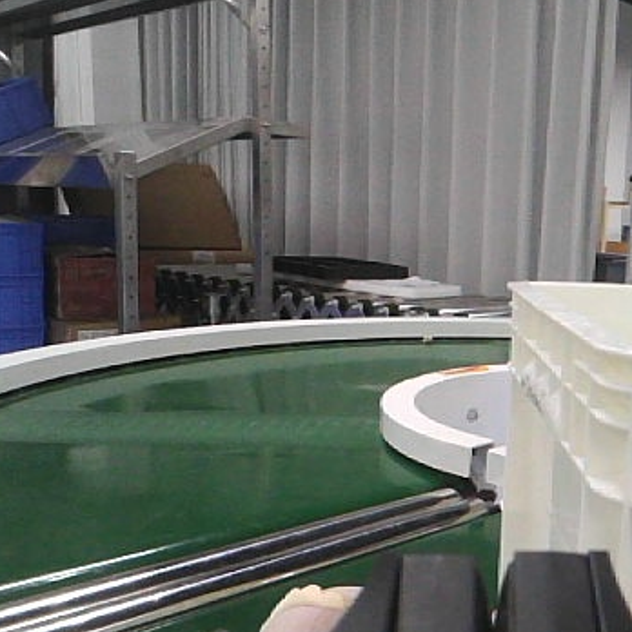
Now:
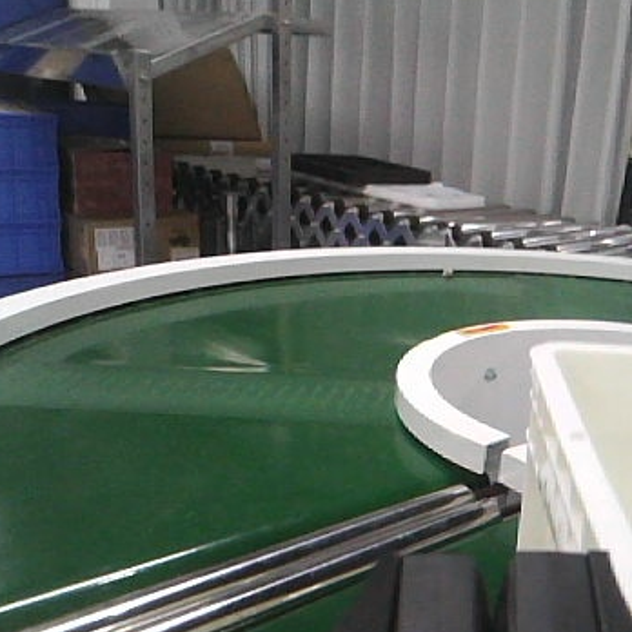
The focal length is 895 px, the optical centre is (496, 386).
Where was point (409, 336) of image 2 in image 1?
[392, 384]
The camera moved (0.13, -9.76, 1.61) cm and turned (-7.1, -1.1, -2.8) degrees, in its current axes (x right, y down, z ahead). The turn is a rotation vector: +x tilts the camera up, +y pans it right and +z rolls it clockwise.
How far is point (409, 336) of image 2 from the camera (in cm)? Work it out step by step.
Same point in image 1: (392, 384)
Lens distortion: small
Corrected for the turn = (392, 384) rotated by (7.1, 1.1, 2.8) degrees = (412, 268)
Parallax in y = 268 - 336 = -68 px
Pixels from centre = 268 - 386 = -118 px
Depth = (focal length × move down - pixels from centre × move ahead) / parallax = (895 × (-9.76) - (-118) × 1.61) / (-68) = (-8735.2 - (-189.98)) / (-68) = -8545.22 / (-68) = 125.7 cm
